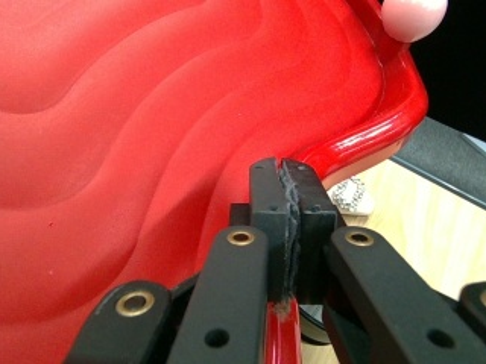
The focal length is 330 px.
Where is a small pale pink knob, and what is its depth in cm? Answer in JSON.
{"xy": [412, 17], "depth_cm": 16.0}
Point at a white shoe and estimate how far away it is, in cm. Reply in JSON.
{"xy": [350, 196], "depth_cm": 47.0}
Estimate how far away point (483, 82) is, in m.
0.964
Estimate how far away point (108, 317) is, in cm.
5.5
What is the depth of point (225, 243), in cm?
7.1
